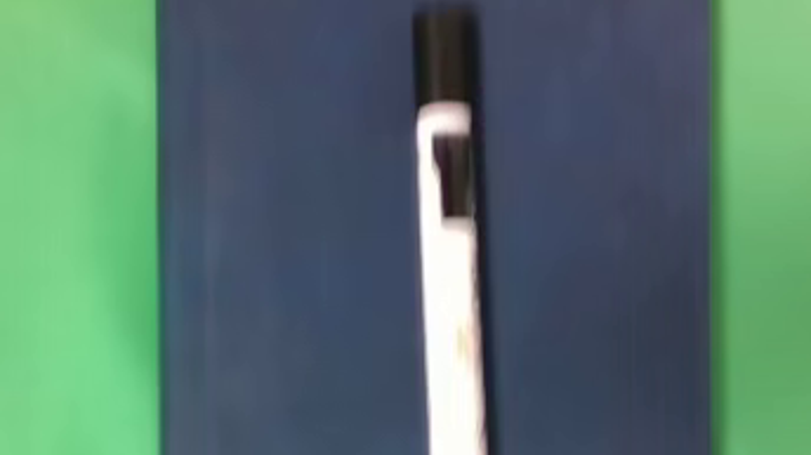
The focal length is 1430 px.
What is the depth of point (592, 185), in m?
0.417
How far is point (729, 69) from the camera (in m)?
0.429
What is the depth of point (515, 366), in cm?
41.2
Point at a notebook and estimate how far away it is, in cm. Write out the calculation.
Location: (298, 272)
Endpoints: (162, 345), (711, 340)
Size in the image = √((711 - 162)² + (345 - 340)²) = 549 px
Actual size ≈ 15.8 cm
Distance = focal length · actual size / size in the image = 1430 · 15.8 / 549 = 41.2 cm
